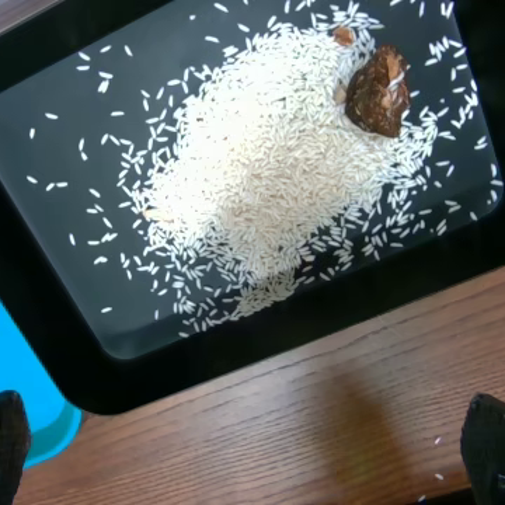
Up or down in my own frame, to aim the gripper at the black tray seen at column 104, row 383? For pointing at the black tray seen at column 104, row 383, the required vertical shift in the gripper's own frame is down.
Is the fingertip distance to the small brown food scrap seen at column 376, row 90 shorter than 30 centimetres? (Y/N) Y
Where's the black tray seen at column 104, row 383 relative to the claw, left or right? The answer is left.
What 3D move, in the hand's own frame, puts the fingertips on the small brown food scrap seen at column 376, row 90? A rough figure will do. It's 6 centimetres right, 5 centimetres up and 14 centimetres forward.
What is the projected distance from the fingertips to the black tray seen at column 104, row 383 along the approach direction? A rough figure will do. The black tray seen at column 104, row 383: 14 centimetres.
